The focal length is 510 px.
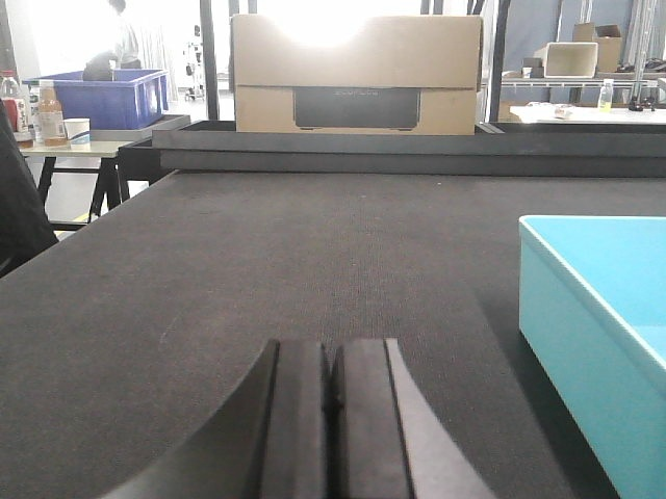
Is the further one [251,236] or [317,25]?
[317,25]

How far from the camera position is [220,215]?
75.1cm

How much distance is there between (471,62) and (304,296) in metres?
0.655

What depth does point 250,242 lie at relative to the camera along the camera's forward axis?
25.44 inches

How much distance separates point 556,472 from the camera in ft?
0.989

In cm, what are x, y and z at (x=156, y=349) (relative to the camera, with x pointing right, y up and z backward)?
(-13.3, -9.9, -41.8)

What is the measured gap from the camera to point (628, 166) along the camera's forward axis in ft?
3.178

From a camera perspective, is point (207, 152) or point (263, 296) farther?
point (207, 152)

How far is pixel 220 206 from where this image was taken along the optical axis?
797 millimetres

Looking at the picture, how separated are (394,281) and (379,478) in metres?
0.476

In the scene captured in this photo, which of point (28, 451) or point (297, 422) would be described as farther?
point (28, 451)

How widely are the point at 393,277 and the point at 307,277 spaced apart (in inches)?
3.63

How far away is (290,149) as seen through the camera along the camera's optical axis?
967 millimetres

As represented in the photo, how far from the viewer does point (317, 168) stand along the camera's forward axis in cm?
98.2

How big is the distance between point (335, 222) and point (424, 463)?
64.4 cm

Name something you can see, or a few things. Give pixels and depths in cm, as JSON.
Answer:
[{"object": "cardboard box", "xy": [356, 73], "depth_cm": 95.5}]

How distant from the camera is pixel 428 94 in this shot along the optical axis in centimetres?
96.3

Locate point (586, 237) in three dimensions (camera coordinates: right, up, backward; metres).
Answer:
(0.222, -0.008, -0.435)
